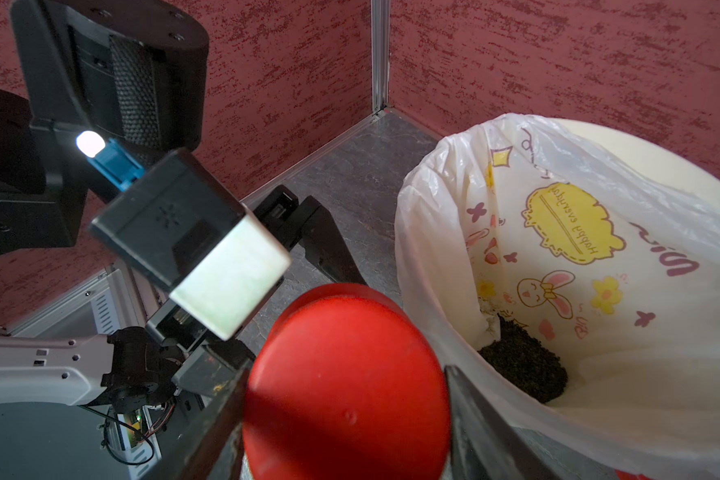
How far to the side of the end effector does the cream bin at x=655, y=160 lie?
Right 274 millimetres
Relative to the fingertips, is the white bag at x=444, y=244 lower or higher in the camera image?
Higher
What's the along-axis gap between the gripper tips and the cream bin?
182 millimetres
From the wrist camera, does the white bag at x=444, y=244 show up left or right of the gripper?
Right
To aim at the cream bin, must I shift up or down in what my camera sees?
Up
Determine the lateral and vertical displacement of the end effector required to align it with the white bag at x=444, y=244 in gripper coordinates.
Right 90 millimetres, then down 34 millimetres
